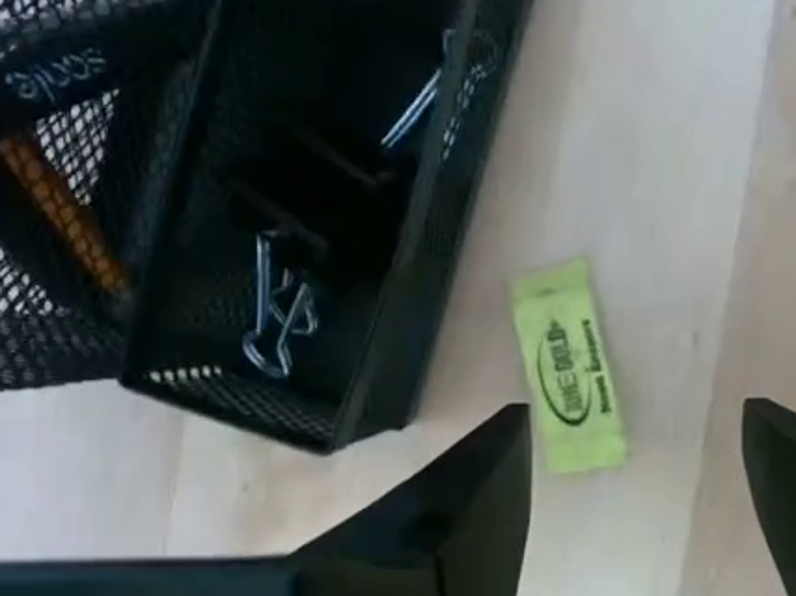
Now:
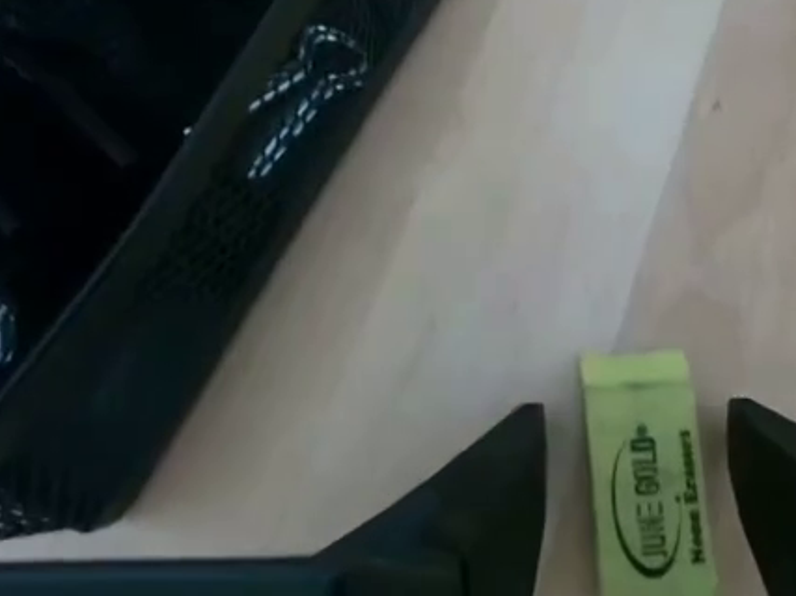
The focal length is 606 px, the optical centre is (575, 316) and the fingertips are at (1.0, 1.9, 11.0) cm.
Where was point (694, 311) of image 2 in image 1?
out of view
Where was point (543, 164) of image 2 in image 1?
[654, 99]
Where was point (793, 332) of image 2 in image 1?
out of view
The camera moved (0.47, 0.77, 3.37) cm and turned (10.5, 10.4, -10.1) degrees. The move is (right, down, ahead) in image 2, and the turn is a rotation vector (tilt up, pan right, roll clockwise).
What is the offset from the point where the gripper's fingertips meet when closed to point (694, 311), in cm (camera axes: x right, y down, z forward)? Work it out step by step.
Same point in image 1: out of view, so can't triangulate
Depth ≈ 11.5 cm
Right of the camera = (x − centre x) × depth ÷ focal length = (694 − 575) × 11.5 ÷ 606 = 2.3 cm
Down from the camera = (y − centre y) × depth ÷ focal length = (311 − 316) × 11.5 ÷ 606 = -0.1 cm
From the fingertips = (right, down, depth) − fingertips = (2.3, -0.1, 11.5) − (1.0, 1.9, 11.0) = (1.3, -2.0, 0.5) cm
Between the fingers? maybe
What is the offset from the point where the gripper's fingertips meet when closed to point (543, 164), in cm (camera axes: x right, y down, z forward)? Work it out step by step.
Same point in image 1: (654, 99)
Lens distortion: small
Corrected for the turn = (654, 99) rotated by (-10.5, -10.4, 10.1) degrees = (568, 226)
Shift in y = 226 − 164 = 62 px
Pixels from centre = 226 − 316 = -90 px
Depth = (focal length × move down − pixels from centre × move ahead) ÷ shift = (606 × 0.77 − (-90) × 3.37) ÷ 62 = (466.62 − (-303.3)) ÷ 62 = 769.92 ÷ 62 = 12.4 cm
Right of the camera = (x − centre x) × depth ÷ focal length = (543 − 575) × 12.4 ÷ 606 = -0.7 cm
Down from the camera = (y − centre y) × depth ÷ focal length = (164 − 316) × 12.4 ÷ 606 = -3.1 cm
From the fingertips = (right, down, depth) − fingertips = (-0.7, -3.1, 12.4) − (1.0, 1.9, 11.0) = (-1.7, -5.0, 1.4) cm
Between the fingers? no
